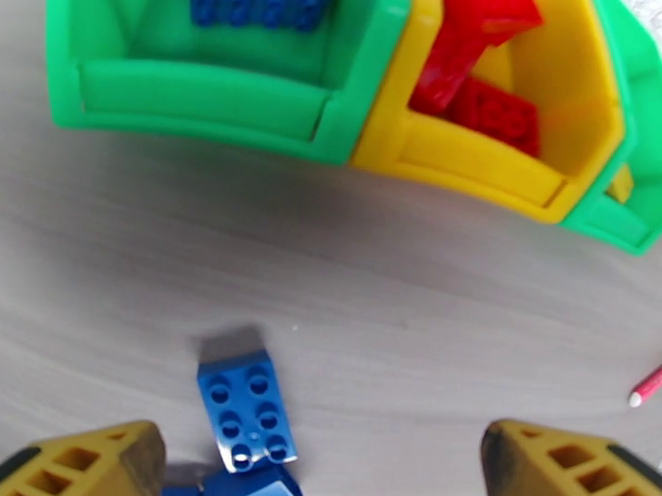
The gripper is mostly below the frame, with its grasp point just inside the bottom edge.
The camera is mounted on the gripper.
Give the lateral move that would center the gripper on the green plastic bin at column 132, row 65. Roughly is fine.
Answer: Left 6 cm.
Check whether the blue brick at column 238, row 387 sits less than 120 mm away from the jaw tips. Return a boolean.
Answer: True
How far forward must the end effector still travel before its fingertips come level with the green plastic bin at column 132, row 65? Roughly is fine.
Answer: 7 cm.
